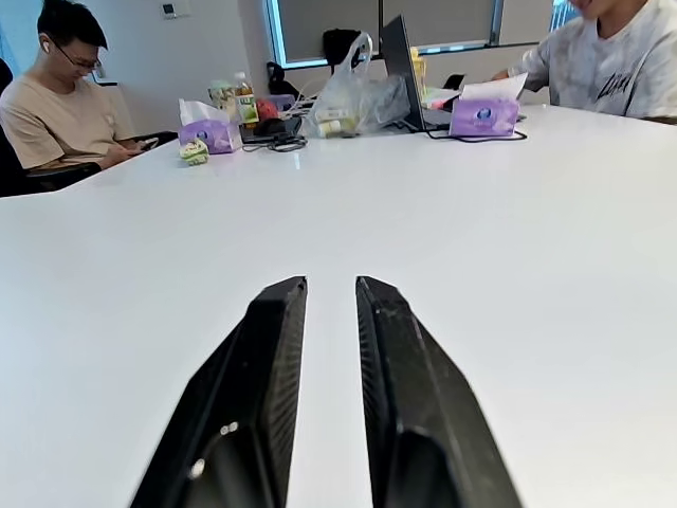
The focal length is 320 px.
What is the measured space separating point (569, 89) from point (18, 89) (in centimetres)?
173.6

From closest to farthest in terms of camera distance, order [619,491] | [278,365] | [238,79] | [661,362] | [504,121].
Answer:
[278,365]
[619,491]
[661,362]
[504,121]
[238,79]

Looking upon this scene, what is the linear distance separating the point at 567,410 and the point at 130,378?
0.799 ft

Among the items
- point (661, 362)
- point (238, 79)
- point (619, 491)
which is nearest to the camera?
point (619, 491)

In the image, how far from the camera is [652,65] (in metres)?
0.815

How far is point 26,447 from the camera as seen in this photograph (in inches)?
6.37

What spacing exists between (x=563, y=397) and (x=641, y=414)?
0.108 ft

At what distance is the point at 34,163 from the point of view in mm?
1029

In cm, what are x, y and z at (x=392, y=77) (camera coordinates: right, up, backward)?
(12.9, 47.7, -79.1)

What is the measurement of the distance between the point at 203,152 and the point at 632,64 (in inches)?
44.56

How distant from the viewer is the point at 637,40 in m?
0.829

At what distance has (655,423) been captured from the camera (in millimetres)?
146

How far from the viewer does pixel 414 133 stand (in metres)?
0.765

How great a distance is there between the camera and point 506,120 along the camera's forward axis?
0.632 meters

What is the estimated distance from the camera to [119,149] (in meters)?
1.266

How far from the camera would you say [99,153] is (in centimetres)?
120.6

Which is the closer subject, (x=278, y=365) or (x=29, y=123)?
(x=278, y=365)

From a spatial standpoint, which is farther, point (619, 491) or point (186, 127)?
point (186, 127)

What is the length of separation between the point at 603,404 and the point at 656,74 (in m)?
1.117

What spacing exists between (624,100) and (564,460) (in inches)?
45.17

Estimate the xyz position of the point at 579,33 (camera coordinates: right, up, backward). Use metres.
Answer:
(0.710, 0.708, -0.939)

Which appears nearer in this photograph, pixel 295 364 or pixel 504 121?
pixel 295 364

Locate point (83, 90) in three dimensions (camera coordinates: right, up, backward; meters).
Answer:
(-0.956, 0.672, -1.179)
